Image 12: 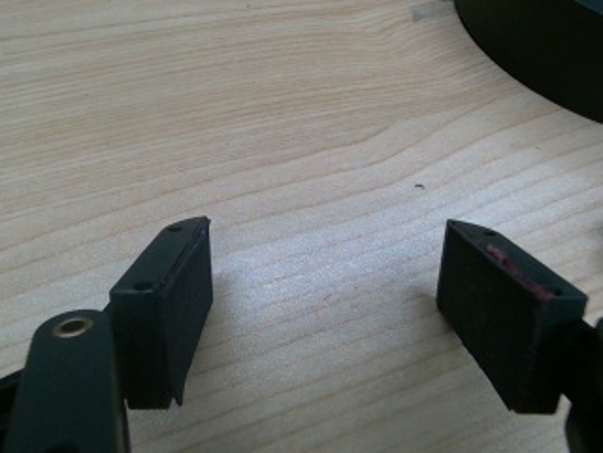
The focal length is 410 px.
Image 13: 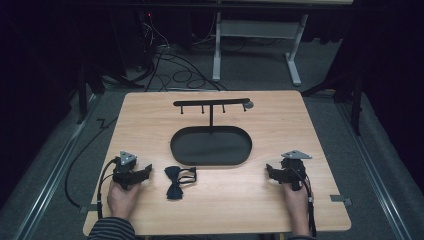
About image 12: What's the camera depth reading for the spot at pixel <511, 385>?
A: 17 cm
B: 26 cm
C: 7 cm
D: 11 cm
C: 7 cm
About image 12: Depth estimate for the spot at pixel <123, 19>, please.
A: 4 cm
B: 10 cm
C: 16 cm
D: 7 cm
C: 16 cm
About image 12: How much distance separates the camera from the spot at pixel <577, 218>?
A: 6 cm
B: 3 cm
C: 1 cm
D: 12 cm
D: 12 cm
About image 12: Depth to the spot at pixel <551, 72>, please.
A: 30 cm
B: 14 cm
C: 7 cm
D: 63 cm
B: 14 cm
